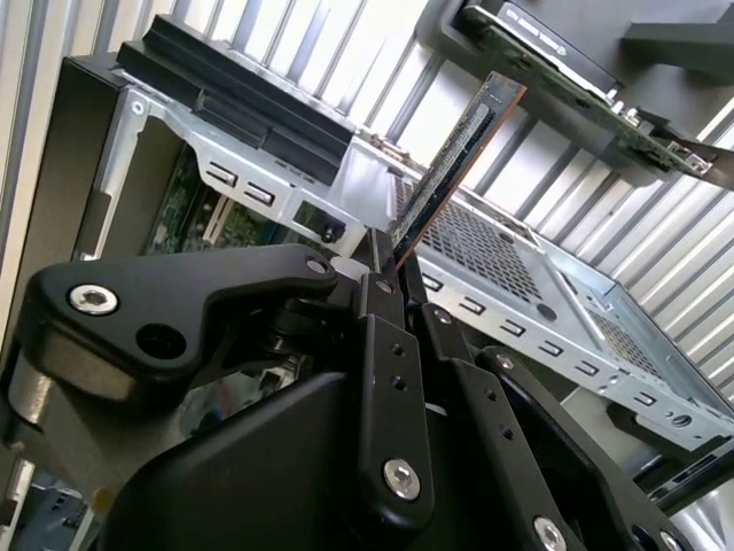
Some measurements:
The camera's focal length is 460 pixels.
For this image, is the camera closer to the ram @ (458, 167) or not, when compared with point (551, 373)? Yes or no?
Yes.
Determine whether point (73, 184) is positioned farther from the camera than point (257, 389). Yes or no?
No.
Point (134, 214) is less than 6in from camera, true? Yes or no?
No.
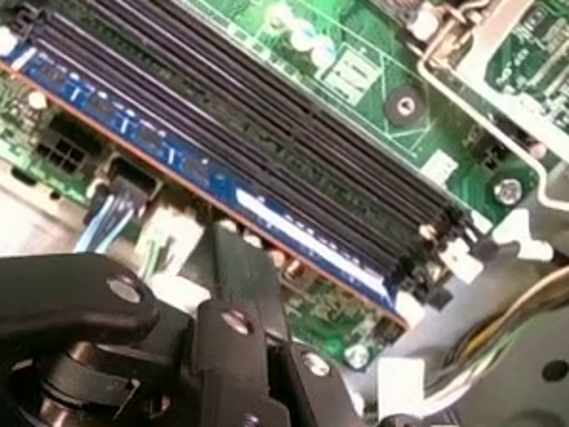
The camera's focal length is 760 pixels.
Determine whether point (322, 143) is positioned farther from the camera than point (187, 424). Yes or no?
Yes.
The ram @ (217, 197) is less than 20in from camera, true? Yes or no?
Yes.
